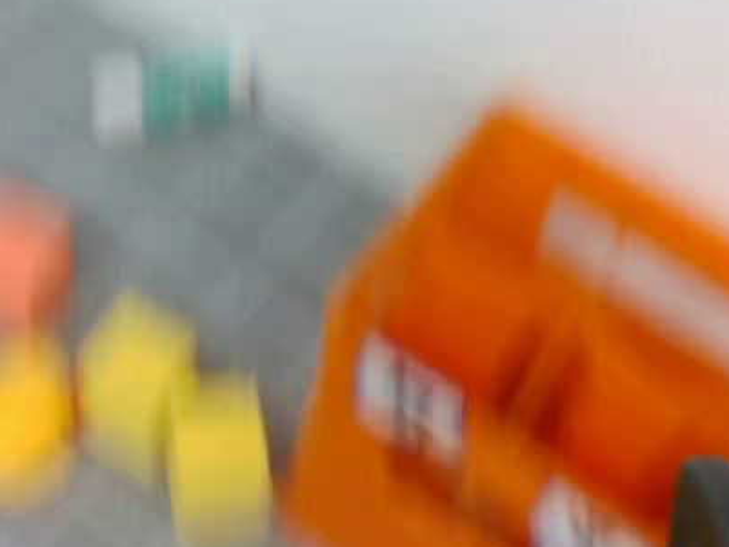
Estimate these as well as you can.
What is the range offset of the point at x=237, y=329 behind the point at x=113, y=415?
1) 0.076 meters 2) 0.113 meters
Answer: 1)
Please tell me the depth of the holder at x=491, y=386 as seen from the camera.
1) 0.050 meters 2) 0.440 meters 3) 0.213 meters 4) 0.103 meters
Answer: 2)
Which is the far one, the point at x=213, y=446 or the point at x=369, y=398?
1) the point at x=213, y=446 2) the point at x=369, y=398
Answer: 1)
